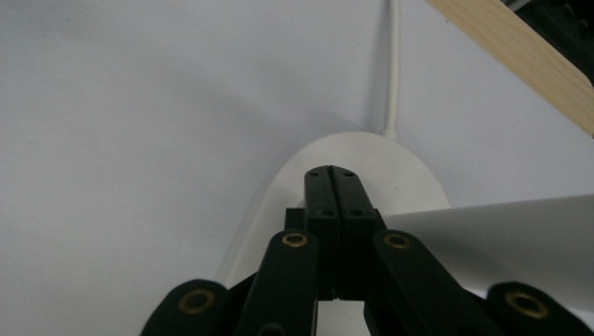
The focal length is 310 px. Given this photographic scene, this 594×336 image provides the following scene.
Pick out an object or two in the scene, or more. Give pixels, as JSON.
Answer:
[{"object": "white cable", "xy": [392, 63]}]

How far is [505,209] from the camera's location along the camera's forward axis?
0.239ft

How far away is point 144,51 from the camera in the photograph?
5.70 inches

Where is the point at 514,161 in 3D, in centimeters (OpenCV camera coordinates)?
(15.5, -0.4, 21.4)

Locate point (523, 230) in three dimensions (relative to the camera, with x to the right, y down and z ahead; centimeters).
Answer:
(5.0, 1.4, 6.7)

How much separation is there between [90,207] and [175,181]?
0.035 m

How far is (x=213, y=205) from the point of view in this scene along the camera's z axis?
0.460ft

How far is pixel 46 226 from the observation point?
0.118 m

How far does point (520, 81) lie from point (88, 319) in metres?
0.307

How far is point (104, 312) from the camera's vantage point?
119 mm

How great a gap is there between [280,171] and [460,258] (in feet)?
0.246

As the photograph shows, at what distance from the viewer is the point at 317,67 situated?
0.175 metres

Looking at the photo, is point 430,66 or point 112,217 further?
point 430,66

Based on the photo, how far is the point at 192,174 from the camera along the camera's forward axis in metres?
0.140

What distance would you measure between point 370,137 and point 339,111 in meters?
0.035

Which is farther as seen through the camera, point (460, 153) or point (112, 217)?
point (460, 153)

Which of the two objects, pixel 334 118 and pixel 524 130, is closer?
pixel 334 118

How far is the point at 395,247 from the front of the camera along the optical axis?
0.068m
